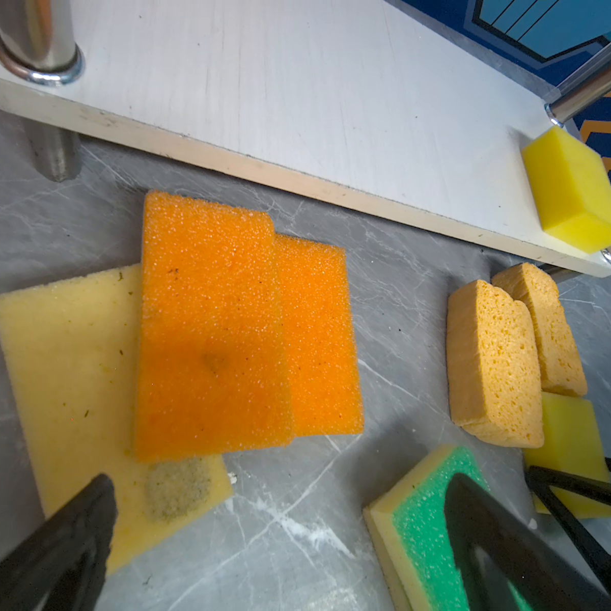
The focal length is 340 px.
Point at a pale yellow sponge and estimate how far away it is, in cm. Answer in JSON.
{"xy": [577, 206], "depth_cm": 26.9}
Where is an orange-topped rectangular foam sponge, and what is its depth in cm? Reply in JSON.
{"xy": [214, 391], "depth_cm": 15.0}
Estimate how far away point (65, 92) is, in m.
0.139
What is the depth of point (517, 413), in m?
0.248
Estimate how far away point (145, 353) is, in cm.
14.2
